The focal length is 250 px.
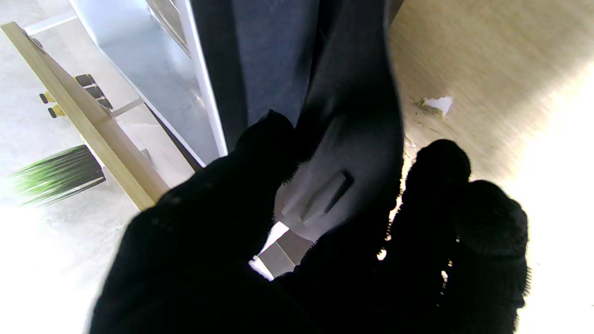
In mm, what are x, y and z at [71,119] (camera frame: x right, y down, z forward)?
(-239, -51, 257)

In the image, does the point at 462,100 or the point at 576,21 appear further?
the point at 462,100

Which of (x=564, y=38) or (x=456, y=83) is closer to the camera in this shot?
(x=564, y=38)

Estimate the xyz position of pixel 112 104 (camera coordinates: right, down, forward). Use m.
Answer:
(-0.412, -0.140, 0.542)

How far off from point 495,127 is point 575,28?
43 millimetres

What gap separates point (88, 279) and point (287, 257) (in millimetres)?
323

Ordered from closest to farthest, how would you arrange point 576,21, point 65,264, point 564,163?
point 576,21
point 564,163
point 65,264

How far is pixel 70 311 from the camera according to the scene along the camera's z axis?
0.379 m

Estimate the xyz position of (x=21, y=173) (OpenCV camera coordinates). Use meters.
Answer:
(-0.468, 0.007, 0.412)

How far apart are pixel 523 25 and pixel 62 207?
58.4 cm

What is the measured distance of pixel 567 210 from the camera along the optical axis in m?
0.107

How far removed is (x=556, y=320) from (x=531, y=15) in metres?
0.180

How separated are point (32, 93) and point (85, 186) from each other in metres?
0.227

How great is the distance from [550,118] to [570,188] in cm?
3.3

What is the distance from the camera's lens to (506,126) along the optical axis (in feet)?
0.343

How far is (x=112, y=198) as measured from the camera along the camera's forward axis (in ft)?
1.451

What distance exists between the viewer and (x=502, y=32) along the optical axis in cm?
8.6

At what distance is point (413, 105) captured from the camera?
0.130 metres

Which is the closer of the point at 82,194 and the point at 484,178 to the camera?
the point at 484,178

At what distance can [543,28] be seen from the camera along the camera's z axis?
0.254 ft

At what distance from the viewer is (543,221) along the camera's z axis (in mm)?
118

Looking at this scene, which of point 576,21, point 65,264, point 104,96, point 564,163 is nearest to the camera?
point 576,21

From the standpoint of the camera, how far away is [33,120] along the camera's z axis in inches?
17.89
